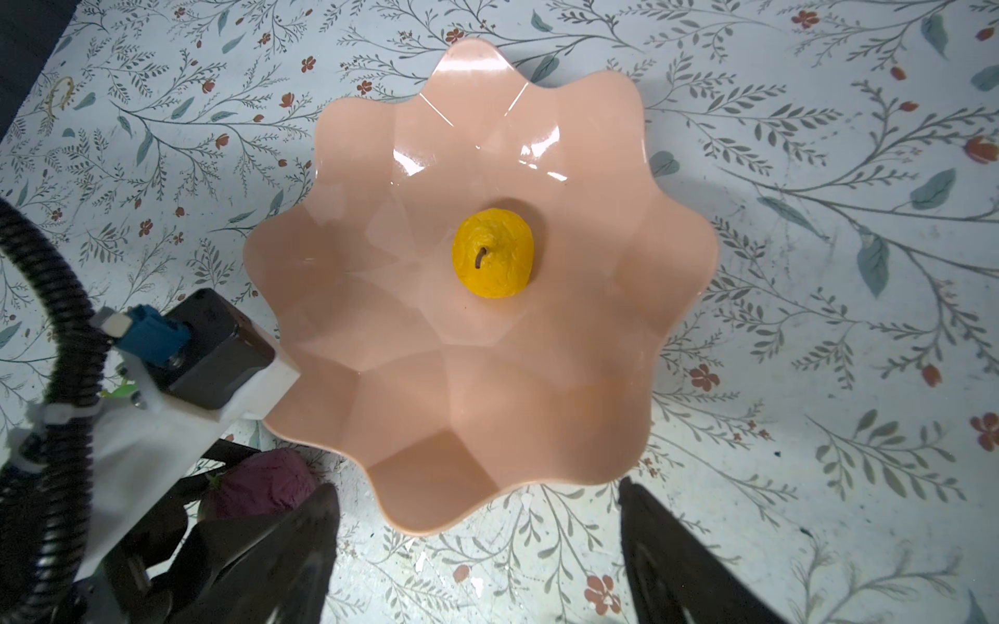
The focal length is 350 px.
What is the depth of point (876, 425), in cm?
18.2
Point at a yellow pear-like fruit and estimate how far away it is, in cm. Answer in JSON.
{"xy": [492, 253], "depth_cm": 20.1}
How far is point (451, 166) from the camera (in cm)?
24.7
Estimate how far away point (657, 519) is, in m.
0.077
